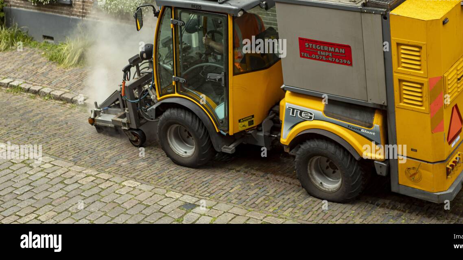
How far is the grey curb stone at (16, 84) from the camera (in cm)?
1171.9
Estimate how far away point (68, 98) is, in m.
10.94
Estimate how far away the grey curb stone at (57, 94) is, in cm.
1113.3
